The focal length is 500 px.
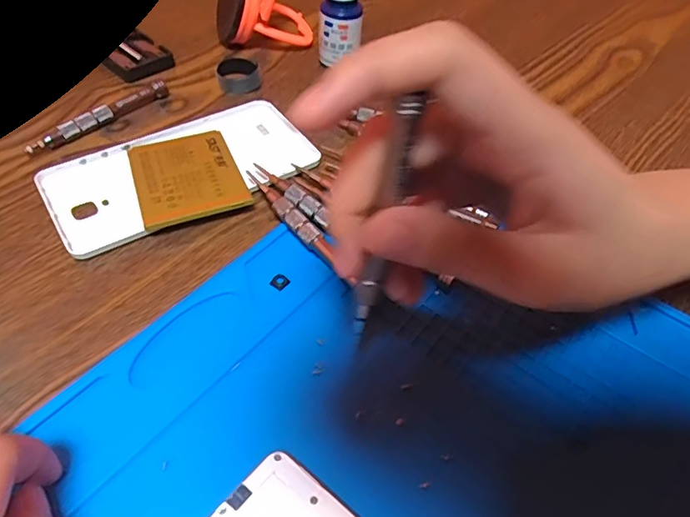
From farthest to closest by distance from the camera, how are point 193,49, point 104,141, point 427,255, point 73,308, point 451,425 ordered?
point 193,49 > point 104,141 > point 73,308 > point 451,425 > point 427,255

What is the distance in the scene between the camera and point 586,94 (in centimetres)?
37.0

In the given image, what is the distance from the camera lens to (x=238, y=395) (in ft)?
0.659

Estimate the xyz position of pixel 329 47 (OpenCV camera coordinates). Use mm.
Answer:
(-11, -150, 358)

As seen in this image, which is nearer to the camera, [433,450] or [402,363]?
[433,450]

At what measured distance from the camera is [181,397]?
198mm

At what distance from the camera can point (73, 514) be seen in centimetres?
16.9

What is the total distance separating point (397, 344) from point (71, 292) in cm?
15.1

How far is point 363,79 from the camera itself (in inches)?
4.68

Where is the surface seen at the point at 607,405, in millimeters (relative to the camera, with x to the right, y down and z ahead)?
(109, 61, 208)

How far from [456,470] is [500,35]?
1.714 feet

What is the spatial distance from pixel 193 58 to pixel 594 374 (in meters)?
0.335

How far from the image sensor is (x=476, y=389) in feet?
0.684

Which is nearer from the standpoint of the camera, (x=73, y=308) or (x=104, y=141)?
(x=73, y=308)

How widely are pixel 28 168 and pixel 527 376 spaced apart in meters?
0.284

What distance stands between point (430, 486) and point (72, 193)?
0.232 metres

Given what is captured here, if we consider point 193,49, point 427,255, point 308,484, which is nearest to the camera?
point 427,255

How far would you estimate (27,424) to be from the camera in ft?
0.616

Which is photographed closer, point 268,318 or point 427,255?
point 427,255

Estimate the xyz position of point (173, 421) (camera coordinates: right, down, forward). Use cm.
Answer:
(-6.6, 6.3, 19.2)

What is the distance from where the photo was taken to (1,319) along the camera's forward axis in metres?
0.220

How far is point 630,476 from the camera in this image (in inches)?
7.51

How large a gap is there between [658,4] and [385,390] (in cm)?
50.4
